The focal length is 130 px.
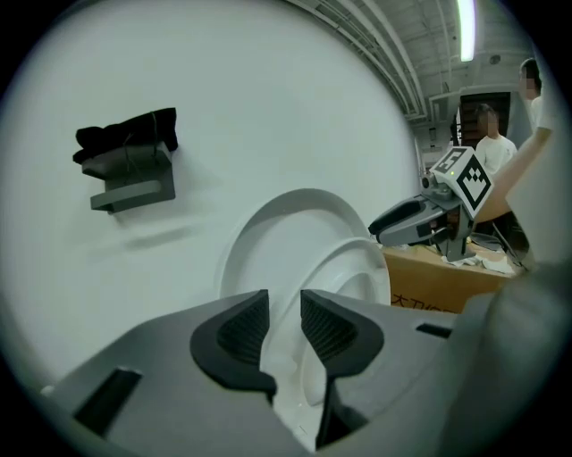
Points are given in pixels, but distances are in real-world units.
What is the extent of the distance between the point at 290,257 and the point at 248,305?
0.139 meters

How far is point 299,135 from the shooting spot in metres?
0.417

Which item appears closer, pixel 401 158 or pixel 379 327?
pixel 379 327

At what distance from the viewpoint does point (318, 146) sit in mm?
465

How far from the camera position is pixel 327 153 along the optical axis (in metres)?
0.492

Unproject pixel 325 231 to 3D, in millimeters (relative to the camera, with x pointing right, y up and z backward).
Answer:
(82, -11, -265)

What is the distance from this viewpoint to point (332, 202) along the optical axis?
0.259 meters

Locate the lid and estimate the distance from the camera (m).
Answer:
[287, 223], 0.221 m

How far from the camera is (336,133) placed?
20.51 inches

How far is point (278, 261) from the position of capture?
0.206 meters

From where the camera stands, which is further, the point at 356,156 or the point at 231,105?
the point at 356,156

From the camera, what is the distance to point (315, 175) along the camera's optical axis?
462 millimetres

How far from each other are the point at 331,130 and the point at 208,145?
1.643 feet

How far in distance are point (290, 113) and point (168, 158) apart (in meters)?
0.408

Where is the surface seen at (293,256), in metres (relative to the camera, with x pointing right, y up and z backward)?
(0.015, -0.051, -0.221)

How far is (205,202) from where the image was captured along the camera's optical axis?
288 millimetres

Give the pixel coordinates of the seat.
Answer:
[361,268]

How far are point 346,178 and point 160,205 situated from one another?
664mm

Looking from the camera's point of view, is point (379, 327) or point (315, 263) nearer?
point (379, 327)
